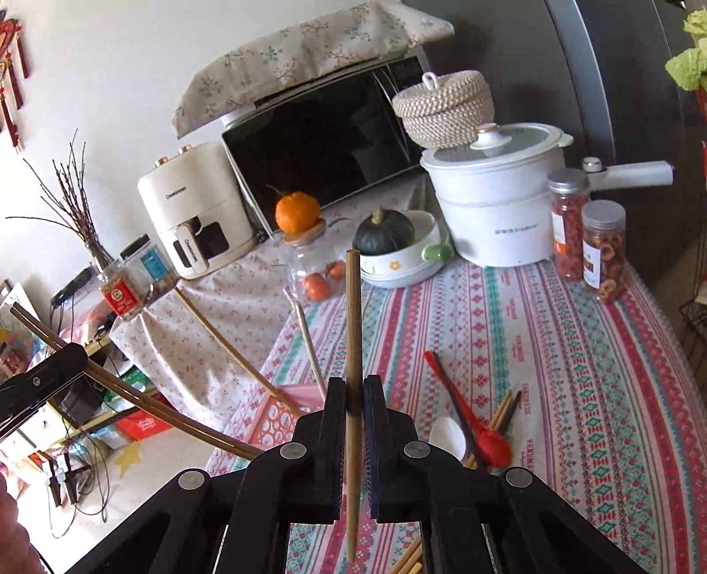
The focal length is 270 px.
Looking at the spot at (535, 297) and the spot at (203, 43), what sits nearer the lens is the spot at (535, 297).
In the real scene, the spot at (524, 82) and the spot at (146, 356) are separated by 116.1 cm, point to point.
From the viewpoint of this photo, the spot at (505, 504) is 6.0 cm away.
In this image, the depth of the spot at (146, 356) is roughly 75.4 cm.
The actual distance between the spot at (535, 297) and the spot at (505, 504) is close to 40.9 cm.
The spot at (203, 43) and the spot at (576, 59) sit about 96.3 cm from each other.
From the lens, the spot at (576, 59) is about 36.6 cm away.
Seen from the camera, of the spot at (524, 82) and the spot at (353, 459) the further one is the spot at (524, 82).
